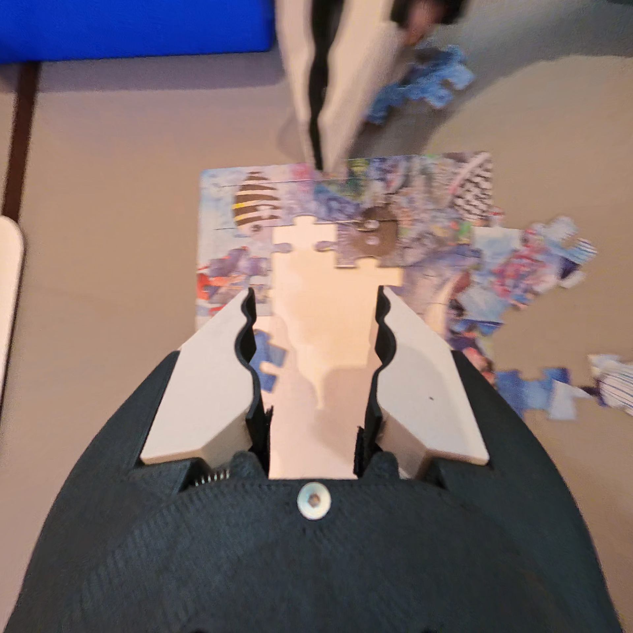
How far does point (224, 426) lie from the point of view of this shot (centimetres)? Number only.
6.6

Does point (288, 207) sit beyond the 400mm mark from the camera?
No

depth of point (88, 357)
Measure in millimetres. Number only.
215

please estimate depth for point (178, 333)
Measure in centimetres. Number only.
20.8

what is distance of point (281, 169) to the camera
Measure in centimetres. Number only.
20.6

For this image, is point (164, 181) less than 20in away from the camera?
Yes

